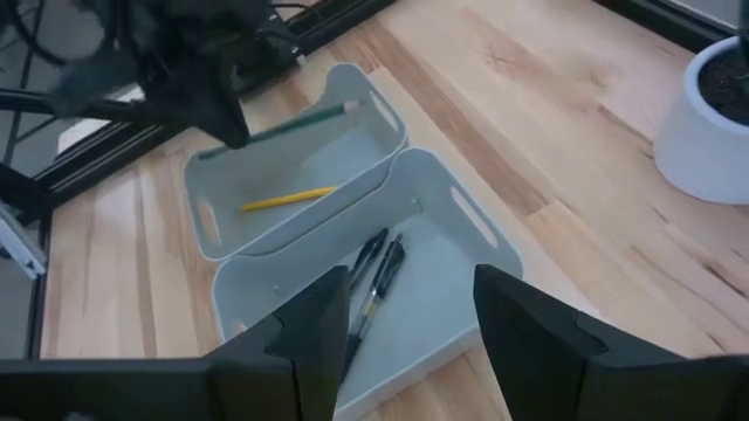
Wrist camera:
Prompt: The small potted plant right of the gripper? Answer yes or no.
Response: Yes

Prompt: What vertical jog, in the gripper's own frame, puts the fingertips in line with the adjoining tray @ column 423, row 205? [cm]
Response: Down by 6cm

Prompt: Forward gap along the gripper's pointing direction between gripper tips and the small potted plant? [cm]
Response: Roughly 16cm

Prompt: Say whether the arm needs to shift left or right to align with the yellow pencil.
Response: Left

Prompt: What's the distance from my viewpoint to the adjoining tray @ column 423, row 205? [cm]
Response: Roughly 34cm

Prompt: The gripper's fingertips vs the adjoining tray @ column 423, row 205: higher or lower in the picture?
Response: Lower

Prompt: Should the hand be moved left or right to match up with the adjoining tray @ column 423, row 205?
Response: Right

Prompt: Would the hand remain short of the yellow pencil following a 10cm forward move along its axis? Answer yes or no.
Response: Yes

